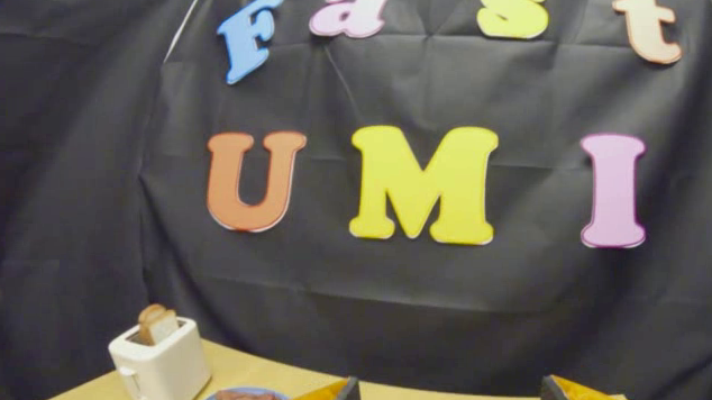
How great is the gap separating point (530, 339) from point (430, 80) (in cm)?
77.4

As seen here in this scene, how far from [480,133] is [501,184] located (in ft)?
0.500

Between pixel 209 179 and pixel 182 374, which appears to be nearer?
pixel 182 374

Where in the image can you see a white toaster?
[160,364]

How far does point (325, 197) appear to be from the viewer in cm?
89.8

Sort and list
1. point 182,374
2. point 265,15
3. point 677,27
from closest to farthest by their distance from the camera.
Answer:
1. point 182,374
2. point 677,27
3. point 265,15

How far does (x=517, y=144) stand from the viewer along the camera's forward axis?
30.66 inches

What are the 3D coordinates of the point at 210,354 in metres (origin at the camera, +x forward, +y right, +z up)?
(0.785, -0.401, -0.421)

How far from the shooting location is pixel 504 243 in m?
0.756

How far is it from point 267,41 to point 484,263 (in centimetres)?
99.1

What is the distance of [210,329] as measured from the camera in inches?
38.29

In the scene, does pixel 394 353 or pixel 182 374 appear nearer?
pixel 182 374

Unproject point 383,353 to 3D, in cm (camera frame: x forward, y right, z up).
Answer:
(81.0, 4.7, -42.4)

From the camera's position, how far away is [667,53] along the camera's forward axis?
63.7 centimetres

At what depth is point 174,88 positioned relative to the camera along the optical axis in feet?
3.654

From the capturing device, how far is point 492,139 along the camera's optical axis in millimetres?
797

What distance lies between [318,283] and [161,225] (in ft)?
1.933

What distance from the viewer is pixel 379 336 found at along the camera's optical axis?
0.817 meters
